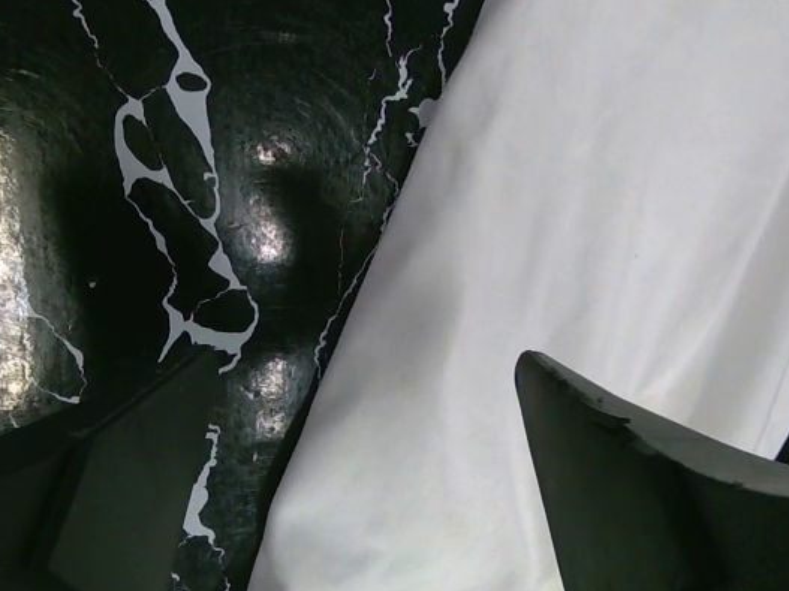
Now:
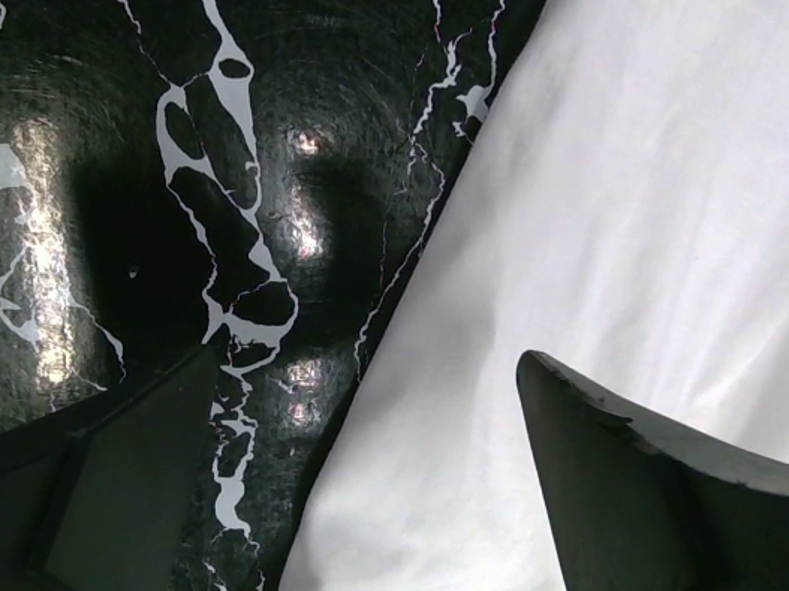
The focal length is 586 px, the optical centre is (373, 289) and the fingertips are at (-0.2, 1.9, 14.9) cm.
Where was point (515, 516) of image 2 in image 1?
[476, 514]
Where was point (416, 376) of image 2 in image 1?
[373, 380]
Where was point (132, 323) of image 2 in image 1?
[92, 333]
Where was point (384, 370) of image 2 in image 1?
[341, 375]
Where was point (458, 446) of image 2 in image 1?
[417, 448]
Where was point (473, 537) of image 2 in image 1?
[436, 537]
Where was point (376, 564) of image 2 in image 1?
[341, 569]
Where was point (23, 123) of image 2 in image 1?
out of view
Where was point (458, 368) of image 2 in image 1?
[413, 371]
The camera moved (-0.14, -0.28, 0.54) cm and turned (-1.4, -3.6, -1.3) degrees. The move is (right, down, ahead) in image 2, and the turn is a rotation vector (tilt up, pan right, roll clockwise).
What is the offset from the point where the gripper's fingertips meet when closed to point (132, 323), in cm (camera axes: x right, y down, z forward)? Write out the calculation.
Same point in image 1: (92, 333)
Lens distortion: small
With the camera's turn undone = (92, 333) rotated by (1.4, 3.6, 1.3) degrees = (136, 312)
Parallax in y = 312 - 323 = -11 px
Pixels from centre = 312 - 289 = 23 px
Depth = (focal length * move down - pixels from centre * move ahead) / parallax = (586 * (-0.28) - 23 * 0.54) / (-11) = (-164.08 - 12.42) / (-11) = -176.5 / (-11) = 16.0 cm
Right of the camera = (x - centre x) * depth / focal length = (132 - 373) * 16.0 / 586 = -6.6 cm
Down from the camera = (y - centre y) * depth / focal length = (323 - 289) * 16.0 / 586 = 0.9 cm
From the fingertips = (right, down, depth) - fingertips = (-6.6, 0.9, 16.0) - (-0.2, 1.9, 14.9) = (-6.4, -1.0, 1.1) cm
If I closed now, would that point be between the fingertips? no
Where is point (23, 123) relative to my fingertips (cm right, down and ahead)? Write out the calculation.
Same point in image 1: out of view, so can't triangulate
Estimated depth ~ 13.3 cm
Right of the camera ~ -8.1 cm
Down from the camera ~ -3.8 cm
From the fingertips = (right, down, depth) - fingertips = (-8.1, -3.8, 13.3) - (-0.2, 1.9, 14.9) = (-7.9, -5.7, -1.6) cm
If I closed now, would that point be between the fingertips? no
